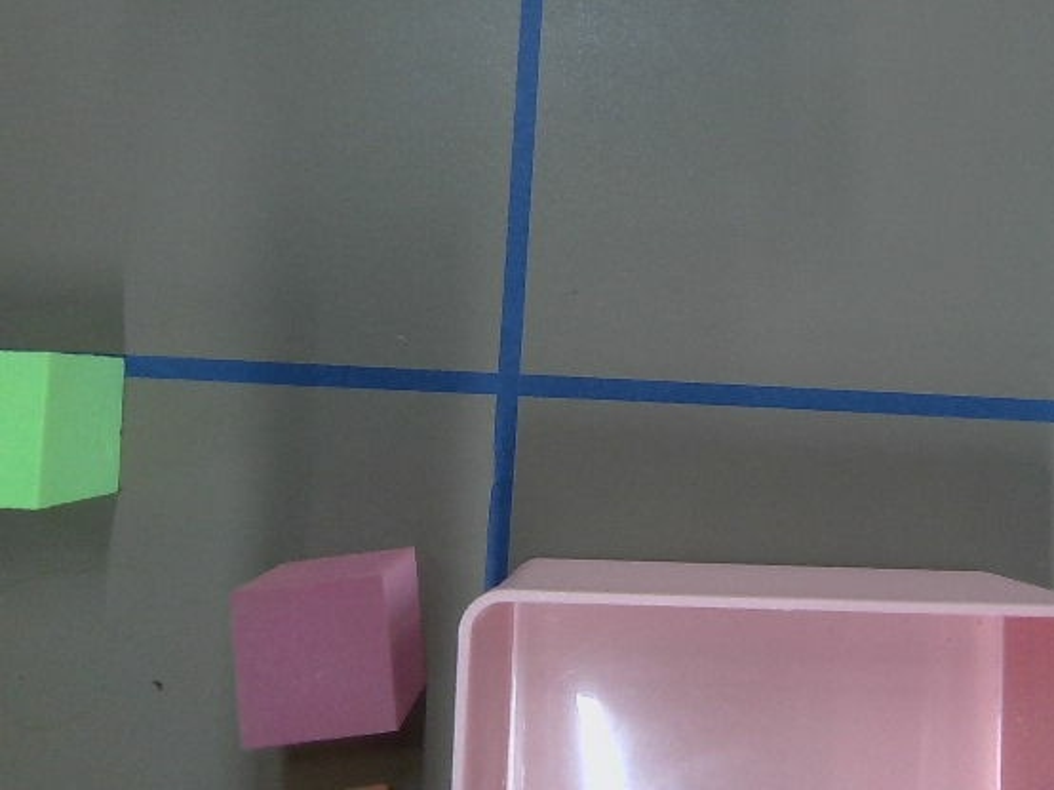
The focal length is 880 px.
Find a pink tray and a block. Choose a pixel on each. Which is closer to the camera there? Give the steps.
Pink tray: pixel (611, 674), depth: about 40.1 cm
Block: pixel (328, 629), depth: about 34.0 cm
Comparison: 34.0 < 40.1
Closer to the camera: block
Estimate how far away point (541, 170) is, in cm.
41.4
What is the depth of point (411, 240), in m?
0.41
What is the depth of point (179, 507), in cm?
40.1
